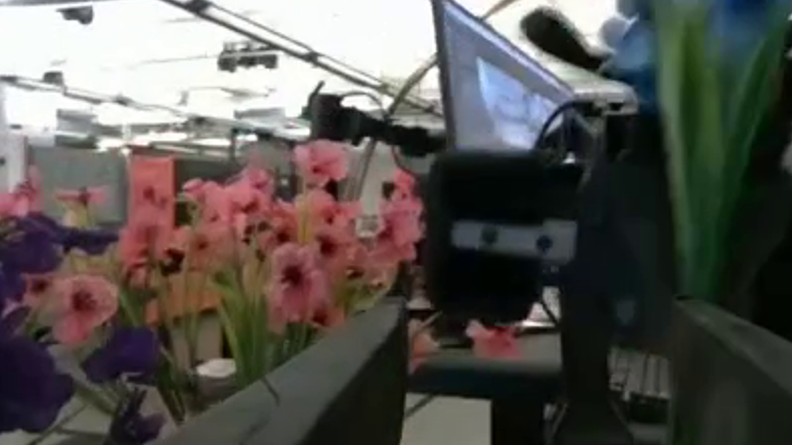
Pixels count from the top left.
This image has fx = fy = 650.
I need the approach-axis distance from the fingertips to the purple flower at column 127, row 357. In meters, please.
0.115
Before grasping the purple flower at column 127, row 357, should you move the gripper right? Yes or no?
no
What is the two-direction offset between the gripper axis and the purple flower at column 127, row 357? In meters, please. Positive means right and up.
(-0.146, -0.081)
